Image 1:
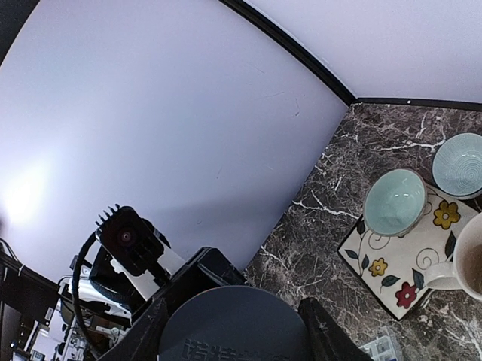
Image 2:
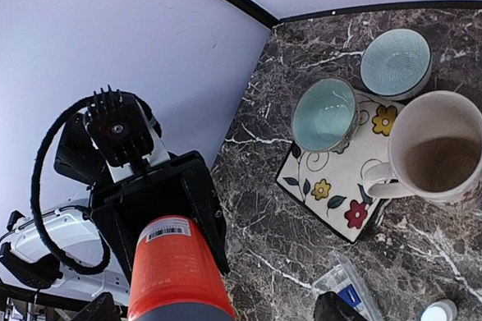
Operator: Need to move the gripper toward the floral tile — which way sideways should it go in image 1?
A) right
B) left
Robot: A
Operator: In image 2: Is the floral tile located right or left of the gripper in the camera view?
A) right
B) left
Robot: A
